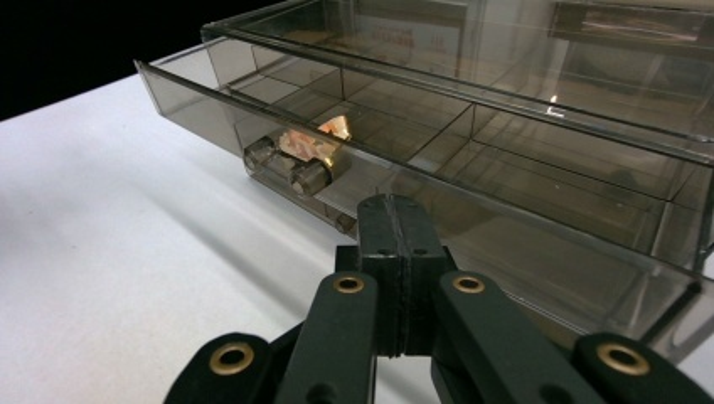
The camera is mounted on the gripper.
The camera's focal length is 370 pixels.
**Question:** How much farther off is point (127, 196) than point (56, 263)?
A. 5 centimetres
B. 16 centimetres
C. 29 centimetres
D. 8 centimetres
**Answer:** A

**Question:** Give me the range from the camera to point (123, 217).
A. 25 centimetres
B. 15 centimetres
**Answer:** A

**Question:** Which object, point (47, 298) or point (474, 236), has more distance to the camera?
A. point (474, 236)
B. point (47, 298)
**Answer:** B

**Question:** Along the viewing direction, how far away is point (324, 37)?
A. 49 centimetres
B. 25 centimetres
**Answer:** B

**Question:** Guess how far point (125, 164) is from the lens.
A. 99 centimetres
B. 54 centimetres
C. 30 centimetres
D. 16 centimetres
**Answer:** C

